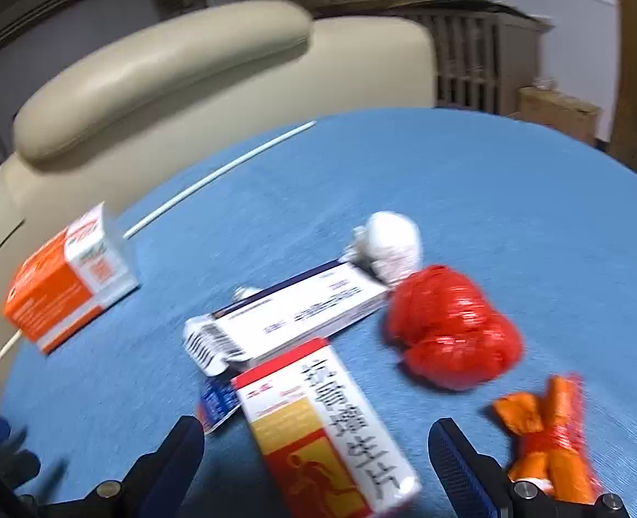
* **camera-to-flattened blue-and-white carton at x=291, y=319 distance:** 18.1 centimetres
* **the twisted orange wrapper at x=548, y=434 distance to camera:** 11.8 centimetres
* **nearer to lens (the white crumpled wad at x=389, y=242 / the point at x=332, y=206):** The white crumpled wad at x=389, y=242
* **depth order the red crumpled plastic bag at x=455, y=335 vs the point at x=286, y=290 - farther:** The point at x=286, y=290
* **the point at x=411, y=70 distance to camera:** 67.9 centimetres
* **the flattened blue-and-white carton at x=291, y=319 → the twisted orange wrapper at x=548, y=434 length:** 15.0 centimetres
* **distant one of the point at x=496, y=313, the point at x=571, y=424:** The point at x=496, y=313
